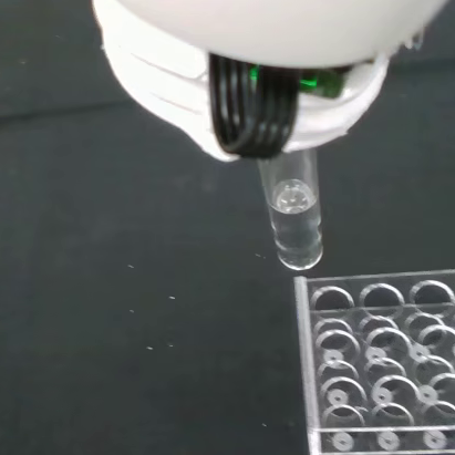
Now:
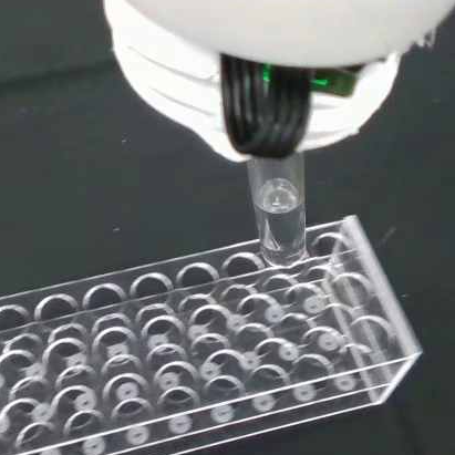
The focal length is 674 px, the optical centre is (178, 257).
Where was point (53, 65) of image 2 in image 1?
[435, 58]
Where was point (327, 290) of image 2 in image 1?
out of view
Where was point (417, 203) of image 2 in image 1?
out of view
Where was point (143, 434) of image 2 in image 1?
out of view
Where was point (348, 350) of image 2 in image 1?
out of view
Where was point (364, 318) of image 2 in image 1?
out of view
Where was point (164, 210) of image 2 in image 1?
out of view
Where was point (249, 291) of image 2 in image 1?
out of view
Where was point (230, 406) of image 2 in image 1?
out of view
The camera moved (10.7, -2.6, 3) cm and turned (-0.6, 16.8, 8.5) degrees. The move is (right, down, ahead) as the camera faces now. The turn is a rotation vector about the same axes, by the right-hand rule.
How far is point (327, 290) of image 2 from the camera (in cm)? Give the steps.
In image 1: out of view, so can't triangulate
Depth ≈ 41.3 cm
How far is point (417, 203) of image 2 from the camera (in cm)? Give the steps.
In image 1: out of view, so can't triangulate
Depth ≈ 45.2 cm
